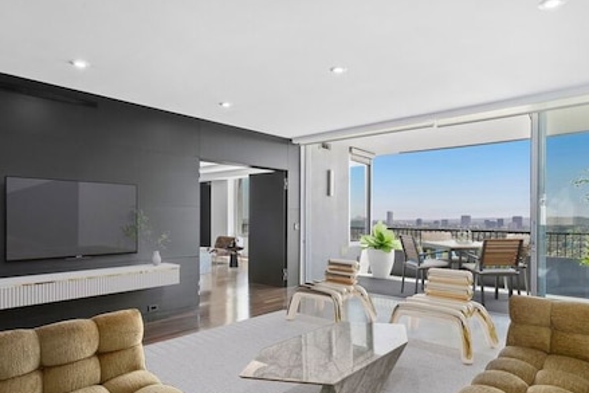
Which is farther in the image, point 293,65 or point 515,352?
point 293,65

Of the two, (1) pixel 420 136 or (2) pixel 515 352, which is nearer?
(2) pixel 515 352

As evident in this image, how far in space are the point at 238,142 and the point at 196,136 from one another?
29.1 inches

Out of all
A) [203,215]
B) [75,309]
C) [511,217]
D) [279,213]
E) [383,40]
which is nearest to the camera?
[383,40]

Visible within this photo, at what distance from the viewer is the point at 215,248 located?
10.2m

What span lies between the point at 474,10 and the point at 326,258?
17.9 ft

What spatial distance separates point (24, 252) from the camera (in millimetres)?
3990

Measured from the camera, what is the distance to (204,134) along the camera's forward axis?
5.70 m

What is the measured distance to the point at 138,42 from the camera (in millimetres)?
3171

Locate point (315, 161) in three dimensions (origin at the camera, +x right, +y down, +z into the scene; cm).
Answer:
(39, -62, 750)

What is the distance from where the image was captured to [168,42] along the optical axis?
317cm

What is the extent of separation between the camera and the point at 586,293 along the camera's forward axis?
446 cm

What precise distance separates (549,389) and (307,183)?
221 inches

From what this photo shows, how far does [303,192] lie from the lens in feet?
23.6

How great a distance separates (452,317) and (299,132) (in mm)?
3824

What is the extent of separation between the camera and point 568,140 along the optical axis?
4616 millimetres

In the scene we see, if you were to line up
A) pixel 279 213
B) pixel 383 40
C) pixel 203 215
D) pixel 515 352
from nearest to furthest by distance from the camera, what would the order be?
pixel 515 352 → pixel 383 40 → pixel 279 213 → pixel 203 215

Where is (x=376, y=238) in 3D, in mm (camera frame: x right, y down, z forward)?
(1596, 819, 7985)

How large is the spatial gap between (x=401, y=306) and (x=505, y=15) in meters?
2.54

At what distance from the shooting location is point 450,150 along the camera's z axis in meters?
9.66

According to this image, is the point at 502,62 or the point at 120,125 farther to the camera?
the point at 120,125

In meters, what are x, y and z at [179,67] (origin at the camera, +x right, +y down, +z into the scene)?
(-1.01, -1.13, 3.71)

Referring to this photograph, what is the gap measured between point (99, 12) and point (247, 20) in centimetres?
93
